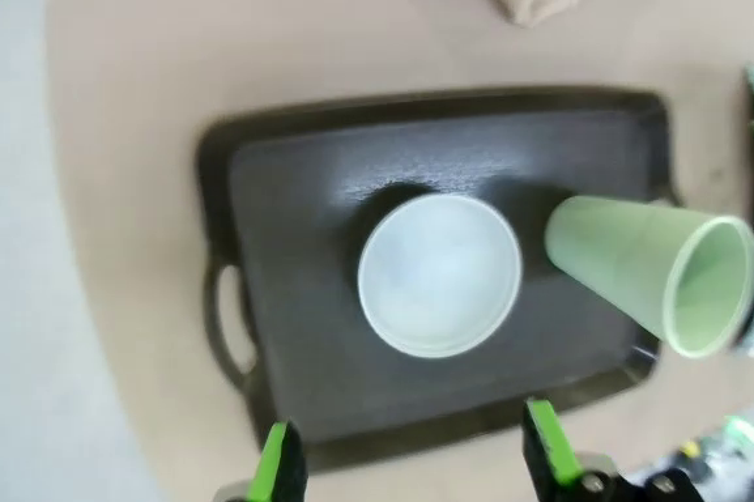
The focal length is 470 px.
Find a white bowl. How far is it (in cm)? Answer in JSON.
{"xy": [439, 275], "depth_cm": 36.6}
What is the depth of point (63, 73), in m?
0.262
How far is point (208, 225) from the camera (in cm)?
32.2
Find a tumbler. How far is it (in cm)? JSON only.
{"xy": [648, 275], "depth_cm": 25.8}
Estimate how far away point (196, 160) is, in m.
0.308
